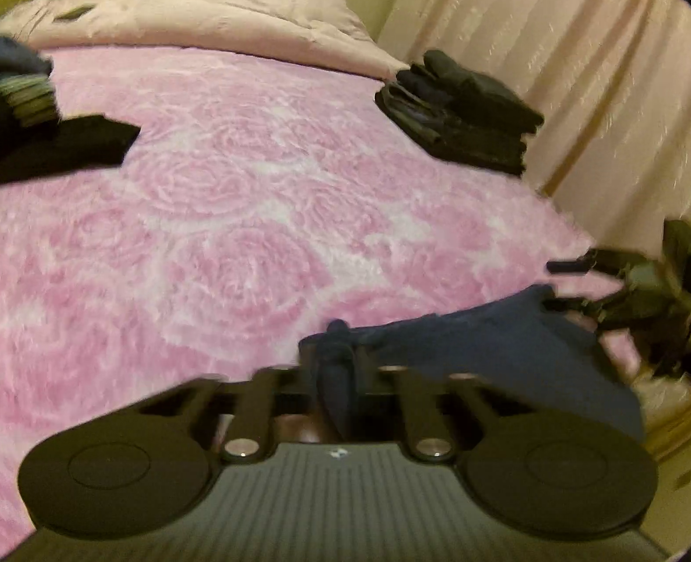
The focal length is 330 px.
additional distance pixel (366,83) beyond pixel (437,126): 28.2 cm.
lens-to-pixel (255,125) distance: 40.8 cm.
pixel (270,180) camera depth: 32.6 cm.
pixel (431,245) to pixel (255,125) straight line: 28.7 cm.
